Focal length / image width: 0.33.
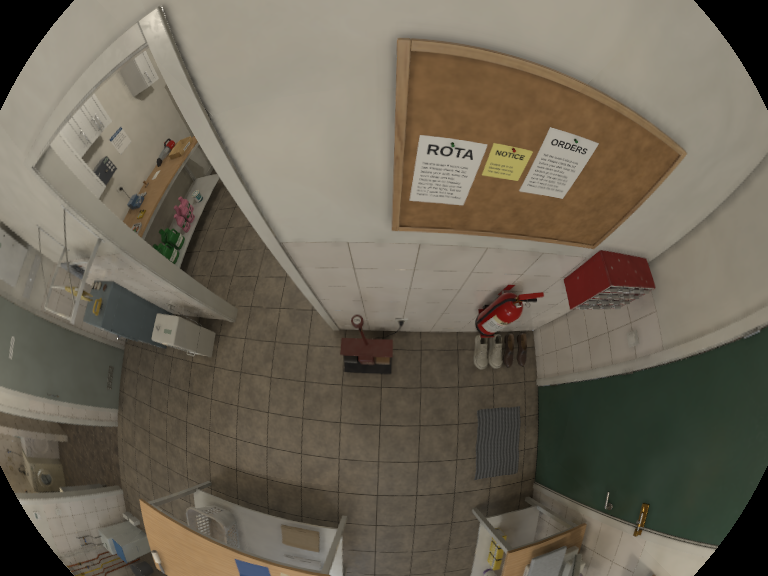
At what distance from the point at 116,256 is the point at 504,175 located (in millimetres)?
1958

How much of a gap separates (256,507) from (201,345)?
5.072 feet

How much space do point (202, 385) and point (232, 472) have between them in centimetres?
86.1

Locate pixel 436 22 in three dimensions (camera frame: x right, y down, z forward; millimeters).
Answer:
(82, -416, 237)

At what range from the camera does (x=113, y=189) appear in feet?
4.446

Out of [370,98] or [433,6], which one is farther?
[370,98]

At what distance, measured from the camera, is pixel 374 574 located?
3.924ft

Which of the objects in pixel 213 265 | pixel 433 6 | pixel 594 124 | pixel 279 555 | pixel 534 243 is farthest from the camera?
pixel 213 265

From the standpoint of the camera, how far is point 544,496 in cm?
130.2

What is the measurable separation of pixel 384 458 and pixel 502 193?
1.943m

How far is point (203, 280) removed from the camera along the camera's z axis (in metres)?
2.279

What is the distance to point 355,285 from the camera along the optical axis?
48.13 inches

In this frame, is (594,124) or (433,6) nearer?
(433,6)

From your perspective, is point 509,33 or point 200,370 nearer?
point 509,33

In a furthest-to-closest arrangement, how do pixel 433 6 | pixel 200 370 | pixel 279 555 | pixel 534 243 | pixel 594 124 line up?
pixel 200 370
pixel 279 555
pixel 534 243
pixel 594 124
pixel 433 6

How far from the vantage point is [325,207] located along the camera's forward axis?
2.295 feet

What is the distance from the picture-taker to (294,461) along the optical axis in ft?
5.417

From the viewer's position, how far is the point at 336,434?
1.756 meters

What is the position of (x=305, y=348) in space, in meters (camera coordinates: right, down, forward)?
(-0.658, 0.507, 2.027)

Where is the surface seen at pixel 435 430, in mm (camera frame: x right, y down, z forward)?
(405, 1122, 1764)

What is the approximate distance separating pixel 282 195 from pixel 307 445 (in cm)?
188.8

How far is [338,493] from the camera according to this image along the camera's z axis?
1.553 meters

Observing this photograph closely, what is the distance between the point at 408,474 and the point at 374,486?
0.288 m
